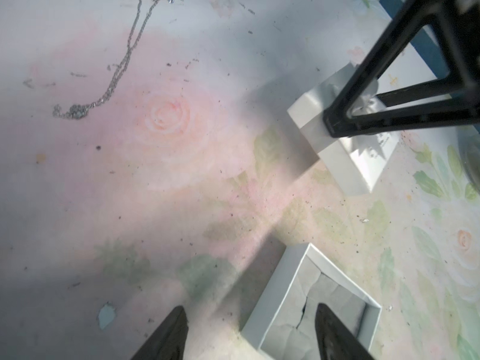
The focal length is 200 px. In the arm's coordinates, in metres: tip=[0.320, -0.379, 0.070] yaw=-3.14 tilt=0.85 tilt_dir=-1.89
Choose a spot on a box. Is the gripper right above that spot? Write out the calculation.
Box: at (273, 296)
Going straight down, the gripper lands at: (224, 293)
Error right in the picture ≈ 0.030 m
Error up in the picture ≈ -0.001 m
Picture right, in the arm's axes = (cos(yaw), sin(yaw)) = (cos(-3.14), sin(-3.14)) = (-1.000, -0.002)
Picture up, in the arm's axes = (-sin(yaw), cos(yaw)) = (0.002, -1.000)
Move = error right × picture right + error up × picture up = 0.030 × (-1.000, -0.002) + (-0.001) × (0.002, -1.000) = (-0.030, 0.001) m
Target = tip + move = (0.320, -0.379) + (-0.030, 0.001) = (0.290, -0.378) m
Distance to move = √((-0.030)² + 0.001²) = 0.030 m
Lined up (within 0.02 m)? 0.030 ≥ 0.02, so no
